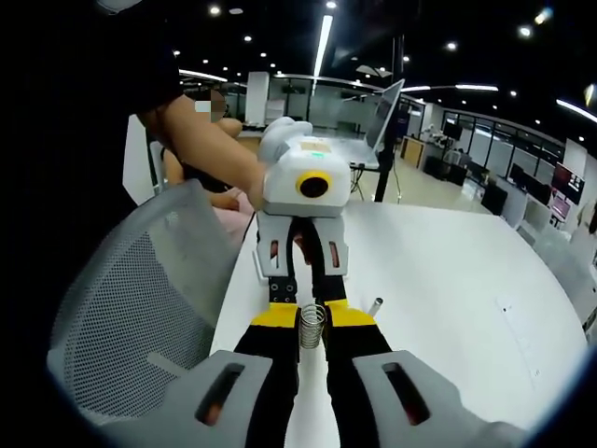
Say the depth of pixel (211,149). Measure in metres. The camera is 0.238 metres from pixel (211,149).
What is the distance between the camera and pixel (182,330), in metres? Estimated at 0.195 metres.
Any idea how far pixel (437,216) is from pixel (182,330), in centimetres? That's roughly 78.6 centimetres.
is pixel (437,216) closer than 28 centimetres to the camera No.
